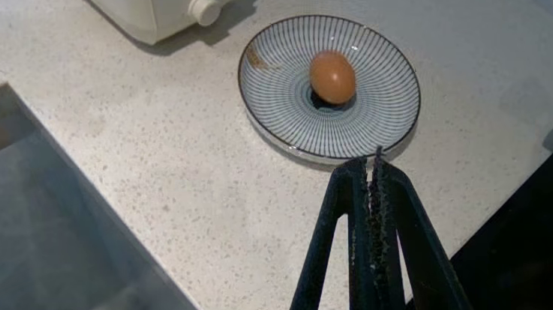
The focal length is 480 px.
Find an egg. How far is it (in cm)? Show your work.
Pixel: (332, 76)
Edges: (332, 50), (332, 103)
Span in the image = 103 - 50 = 53 px
True span: about 5.2 cm
Depth = focal length * true span / span in the image = 480 * 5.2 / 53 = 47.1 cm
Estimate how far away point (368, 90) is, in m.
0.500
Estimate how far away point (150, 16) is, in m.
0.441
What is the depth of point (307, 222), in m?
0.424
